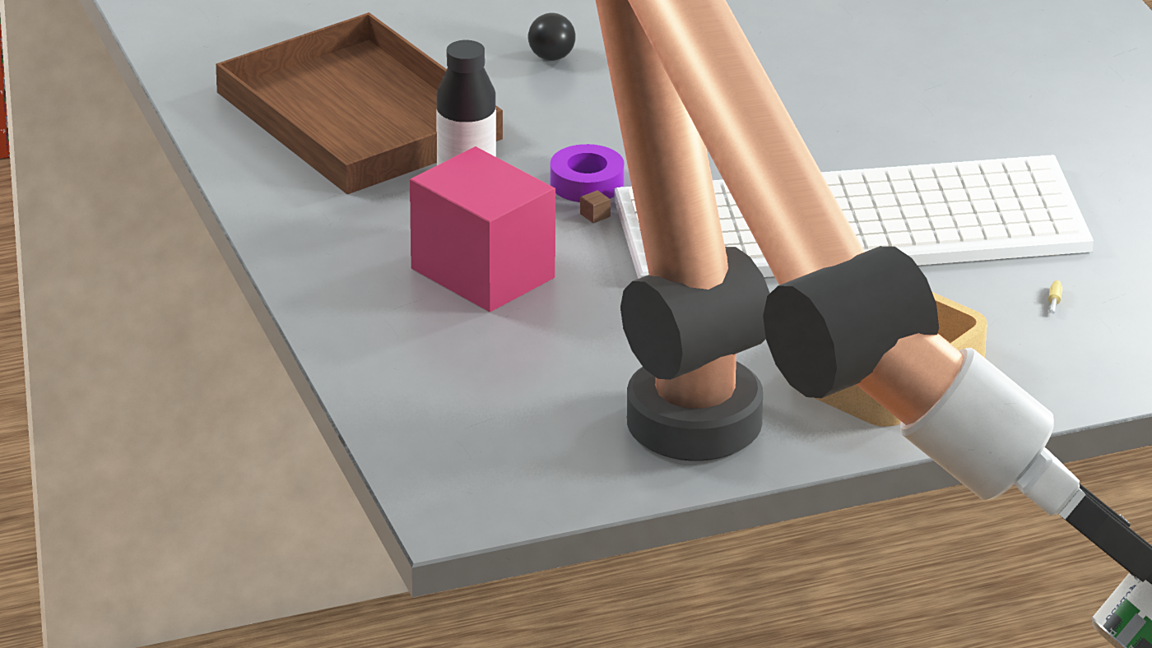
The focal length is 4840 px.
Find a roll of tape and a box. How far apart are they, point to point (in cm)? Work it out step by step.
Roll of tape: at (584, 162), depth ≈ 387.5 cm
Box: at (482, 229), depth ≈ 367.1 cm
Gap in the image plane ≈ 9.7 cm
Depth gap = 387.5 − 367.1 = 20.4 cm
Straight-line distance = √(gap in the image plane² + depth gap²) = √(9.7² + 20.4²) = 22.6 cm
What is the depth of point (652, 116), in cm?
345.3
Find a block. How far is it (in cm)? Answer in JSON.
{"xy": [595, 206], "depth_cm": 380.8}
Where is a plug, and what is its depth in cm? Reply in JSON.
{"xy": [1055, 295], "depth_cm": 371.6}
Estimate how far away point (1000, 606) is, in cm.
495.3
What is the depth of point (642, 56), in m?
3.44
